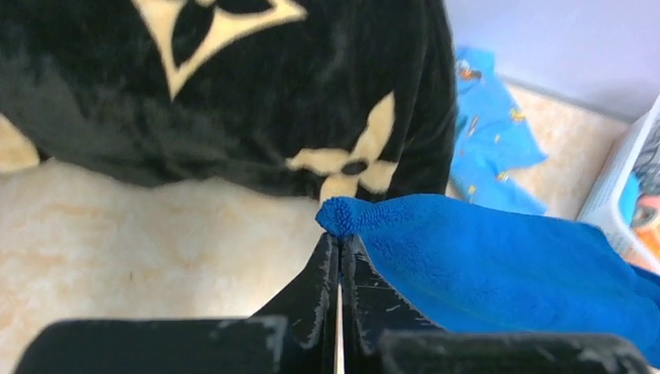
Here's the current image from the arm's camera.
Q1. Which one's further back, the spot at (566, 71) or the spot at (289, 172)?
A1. the spot at (566, 71)

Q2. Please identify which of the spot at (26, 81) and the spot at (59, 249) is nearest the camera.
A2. the spot at (26, 81)

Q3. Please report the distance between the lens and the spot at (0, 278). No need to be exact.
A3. 0.40m

